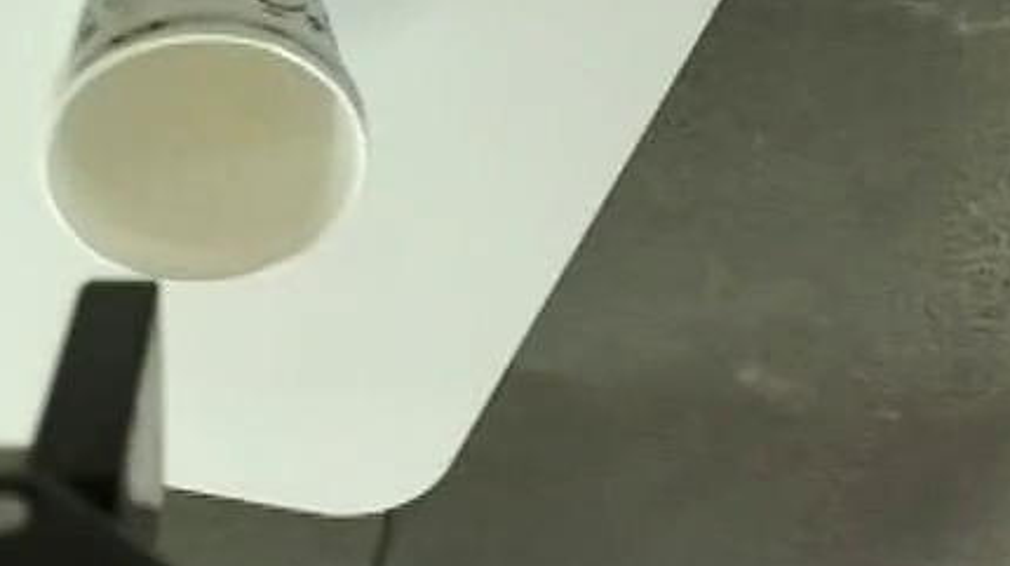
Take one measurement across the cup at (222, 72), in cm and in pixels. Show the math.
Actual span ≈ 7.9 cm
Edge pixels: (77, 28), (364, 116)
Apparent span = √((364 − 77)² + (116 − 28)²) = 300 px
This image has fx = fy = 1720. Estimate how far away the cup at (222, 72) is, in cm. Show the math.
Depth = focal length × actual span / apparent span = 1720 × 7.9 / 300 = 45.3 cm
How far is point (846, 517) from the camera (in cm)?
190.2
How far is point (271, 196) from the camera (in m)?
0.472
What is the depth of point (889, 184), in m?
1.607
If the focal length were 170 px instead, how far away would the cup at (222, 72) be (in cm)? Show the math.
Depth = focal length × actual span / apparent span = 170 × 7.9 / 300 = 4.5 cm
